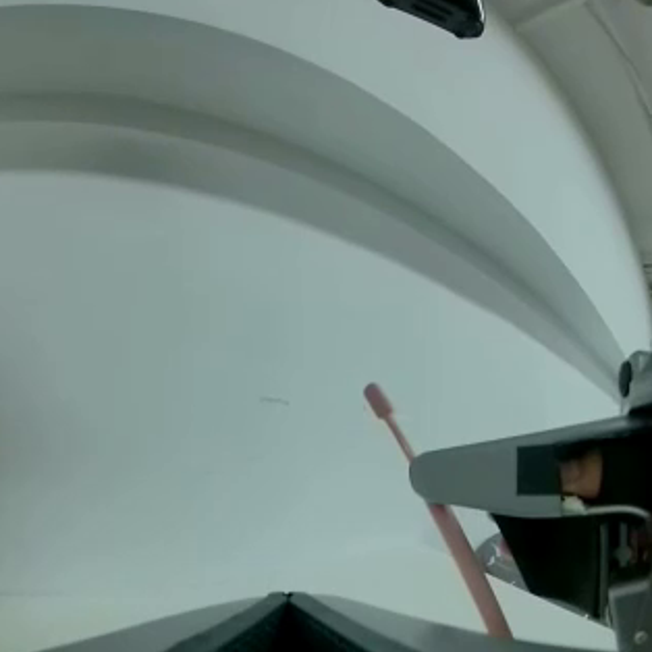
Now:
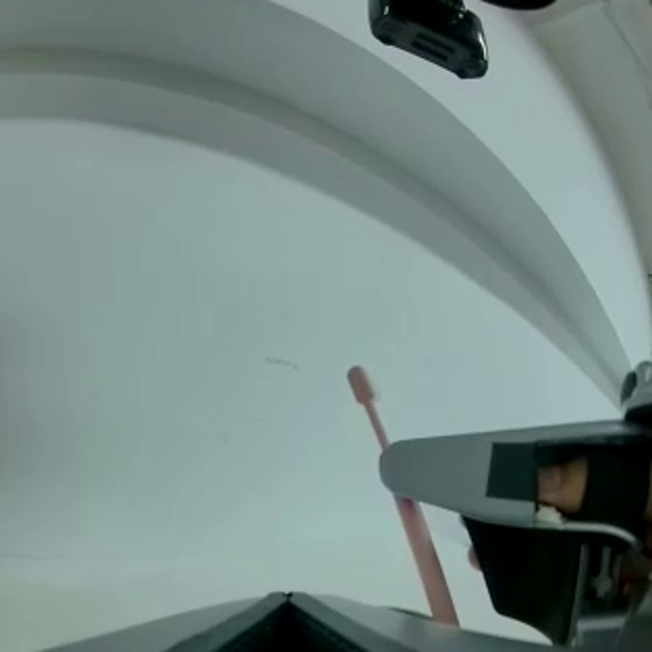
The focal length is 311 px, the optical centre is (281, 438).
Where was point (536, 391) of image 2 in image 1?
[532, 398]
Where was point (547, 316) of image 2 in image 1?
[540, 322]
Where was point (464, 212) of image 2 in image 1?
[451, 228]
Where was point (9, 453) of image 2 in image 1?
[20, 502]
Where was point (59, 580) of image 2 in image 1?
[74, 617]
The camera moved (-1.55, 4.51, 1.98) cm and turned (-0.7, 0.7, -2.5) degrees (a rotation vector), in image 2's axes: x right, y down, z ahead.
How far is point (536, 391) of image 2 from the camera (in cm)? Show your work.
Match in image 1: (532, 398)
Lens distortion: too large to triangulate
Estimated depth ≈ 83.3 cm
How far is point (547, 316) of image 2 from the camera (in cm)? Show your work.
Match in image 1: (540, 322)
Lens distortion: too large to triangulate
Estimated depth ≈ 81.3 cm
